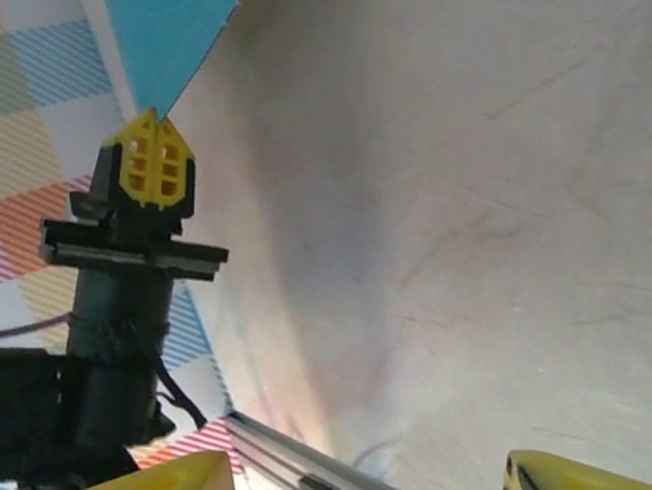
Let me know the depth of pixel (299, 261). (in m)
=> 0.477 m
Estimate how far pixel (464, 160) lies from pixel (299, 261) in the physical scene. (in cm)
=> 21.0 cm
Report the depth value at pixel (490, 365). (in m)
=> 0.332 m
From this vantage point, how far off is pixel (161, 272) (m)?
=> 0.373 m
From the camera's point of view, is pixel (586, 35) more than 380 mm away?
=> Nope
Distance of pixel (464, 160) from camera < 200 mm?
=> Nope
